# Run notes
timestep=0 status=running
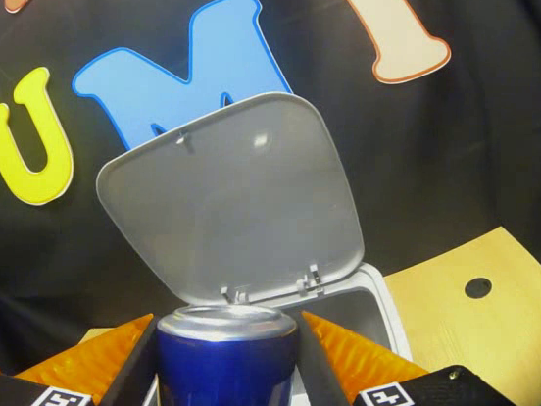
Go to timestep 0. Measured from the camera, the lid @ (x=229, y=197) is 238 mm away.
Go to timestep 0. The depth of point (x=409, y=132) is 495 mm.
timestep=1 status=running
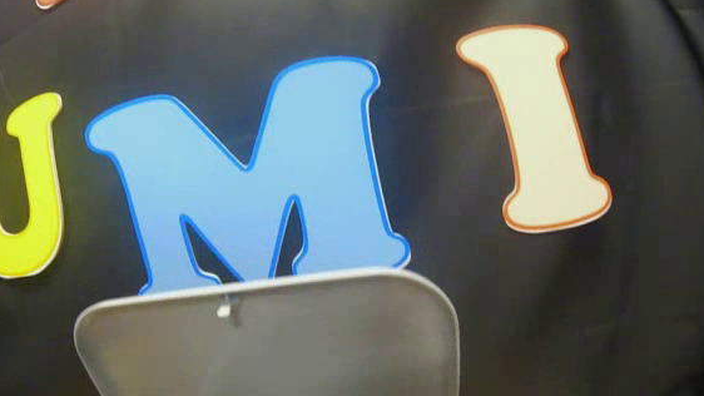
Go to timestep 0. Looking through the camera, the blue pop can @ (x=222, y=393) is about 101 mm away.
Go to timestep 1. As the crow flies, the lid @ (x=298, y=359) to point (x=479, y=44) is 458 mm.
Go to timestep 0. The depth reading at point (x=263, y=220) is 249 mm.
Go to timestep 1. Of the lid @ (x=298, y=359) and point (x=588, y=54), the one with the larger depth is point (x=588, y=54).
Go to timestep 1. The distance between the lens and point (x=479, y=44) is 456 mm.
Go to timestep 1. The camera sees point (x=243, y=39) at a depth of 438 mm.
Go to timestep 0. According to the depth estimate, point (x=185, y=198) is 237 mm from the camera.
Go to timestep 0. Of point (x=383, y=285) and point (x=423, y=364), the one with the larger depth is point (x=423, y=364).
